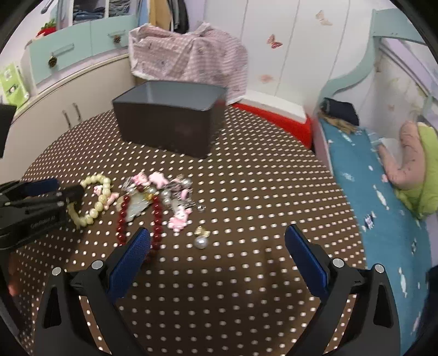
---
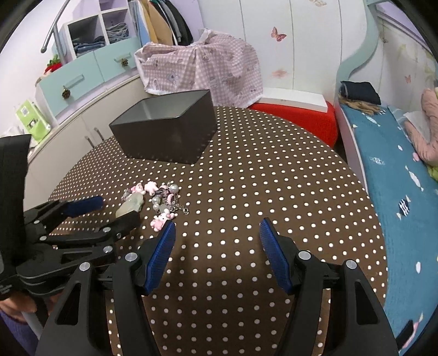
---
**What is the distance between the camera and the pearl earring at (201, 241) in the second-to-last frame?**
It's about 138 mm away.

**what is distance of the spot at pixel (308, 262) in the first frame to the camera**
Roughly 73 mm.

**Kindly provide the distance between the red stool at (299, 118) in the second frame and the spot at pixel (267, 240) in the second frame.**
1215 mm or so.

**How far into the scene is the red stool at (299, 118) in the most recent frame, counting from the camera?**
About 1052 mm.

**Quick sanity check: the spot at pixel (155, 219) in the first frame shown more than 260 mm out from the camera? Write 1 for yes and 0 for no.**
0

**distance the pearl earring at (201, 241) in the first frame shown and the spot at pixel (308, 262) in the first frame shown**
90 mm

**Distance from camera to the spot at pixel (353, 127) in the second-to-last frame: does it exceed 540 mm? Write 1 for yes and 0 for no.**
1

